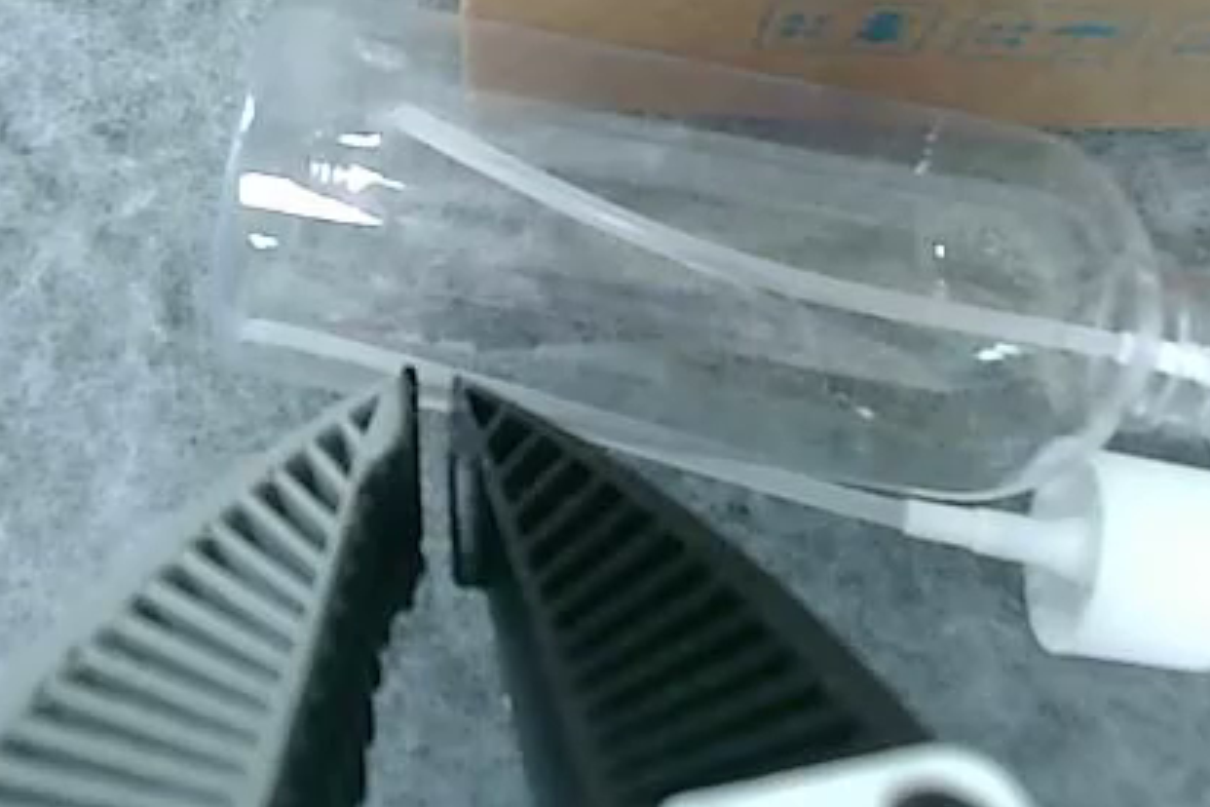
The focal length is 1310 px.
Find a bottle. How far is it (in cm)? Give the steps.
Location: (723, 267)
Edge pixels: (778, 466), (852, 93)
Size in the image = sqrt((852 - 778)^2 + (466 - 93)^2) = 380 px
Real size: about 4.4 cm
Distance = focal length * real size / size in the image = 1310 * 4.4 / 380 = 15.2 cm
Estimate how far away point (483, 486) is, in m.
0.119
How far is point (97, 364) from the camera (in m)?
0.158
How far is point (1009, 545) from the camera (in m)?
0.150
